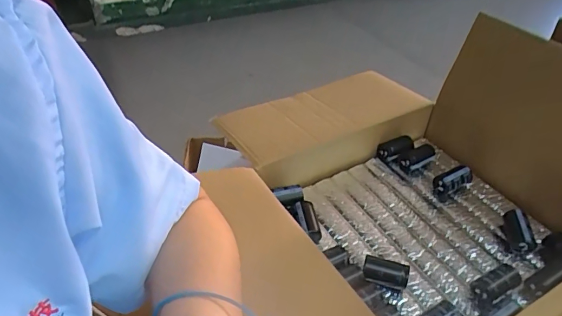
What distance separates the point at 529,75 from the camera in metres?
0.555

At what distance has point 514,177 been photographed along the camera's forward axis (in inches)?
26.02

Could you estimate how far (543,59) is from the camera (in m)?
0.538

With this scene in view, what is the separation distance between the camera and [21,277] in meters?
0.192

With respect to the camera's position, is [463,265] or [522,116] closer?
[463,265]

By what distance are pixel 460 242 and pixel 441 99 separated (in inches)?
9.01

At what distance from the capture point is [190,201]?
0.317 metres

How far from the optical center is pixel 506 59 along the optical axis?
564mm

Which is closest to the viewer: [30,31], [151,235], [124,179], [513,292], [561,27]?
[30,31]

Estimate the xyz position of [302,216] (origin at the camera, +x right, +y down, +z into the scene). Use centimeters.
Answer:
(2.8, 7.6, 56.4)

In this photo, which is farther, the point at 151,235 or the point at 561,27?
the point at 561,27

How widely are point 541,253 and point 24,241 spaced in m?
0.589

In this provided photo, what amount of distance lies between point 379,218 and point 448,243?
9.5cm

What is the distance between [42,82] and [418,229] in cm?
51.3

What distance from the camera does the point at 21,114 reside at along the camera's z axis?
0.169 m

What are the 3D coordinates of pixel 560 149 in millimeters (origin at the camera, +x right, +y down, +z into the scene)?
(385, -12, 591)

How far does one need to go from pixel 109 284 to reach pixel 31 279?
7.1 cm

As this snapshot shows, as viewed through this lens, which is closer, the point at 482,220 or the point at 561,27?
the point at 482,220

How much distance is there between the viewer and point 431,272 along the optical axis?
1.745 feet

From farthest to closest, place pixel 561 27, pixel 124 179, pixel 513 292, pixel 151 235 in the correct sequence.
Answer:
pixel 561 27 > pixel 513 292 > pixel 151 235 > pixel 124 179

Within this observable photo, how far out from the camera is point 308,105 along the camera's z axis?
722 millimetres

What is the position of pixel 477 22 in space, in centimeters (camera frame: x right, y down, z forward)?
(26.3, -18.0, 57.3)
